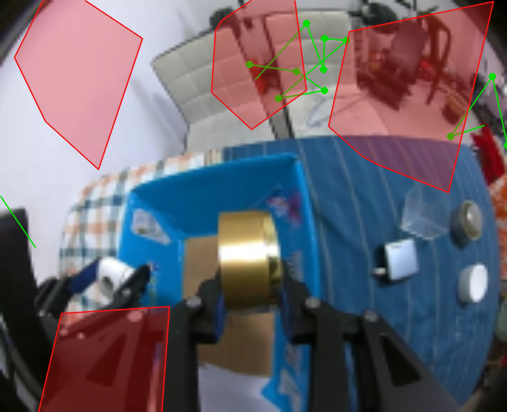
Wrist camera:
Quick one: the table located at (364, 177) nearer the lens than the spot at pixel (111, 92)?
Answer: yep
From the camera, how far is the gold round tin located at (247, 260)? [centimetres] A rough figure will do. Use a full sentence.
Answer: Seen from the camera, the gold round tin located at (247, 260) lies at a depth of 9 cm.
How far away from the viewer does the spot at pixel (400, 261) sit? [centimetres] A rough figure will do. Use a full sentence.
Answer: The estimated depth of the spot at pixel (400, 261) from the camera is 21 cm.
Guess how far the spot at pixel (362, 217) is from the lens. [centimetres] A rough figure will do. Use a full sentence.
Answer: The depth of the spot at pixel (362, 217) is 27 cm.
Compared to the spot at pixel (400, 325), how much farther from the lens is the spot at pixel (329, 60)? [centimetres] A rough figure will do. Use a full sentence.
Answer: The range offset of the spot at pixel (329, 60) beyond the spot at pixel (400, 325) is 43 cm.
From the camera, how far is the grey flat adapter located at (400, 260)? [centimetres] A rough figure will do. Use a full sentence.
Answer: The estimated depth of the grey flat adapter located at (400, 260) from the camera is 21 cm.
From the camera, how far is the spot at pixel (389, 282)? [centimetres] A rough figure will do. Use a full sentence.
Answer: The z-distance from the camera to the spot at pixel (389, 282) is 23 cm.
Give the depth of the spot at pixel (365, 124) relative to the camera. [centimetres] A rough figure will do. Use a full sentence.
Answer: The picture puts the spot at pixel (365, 124) at a depth of 64 cm.
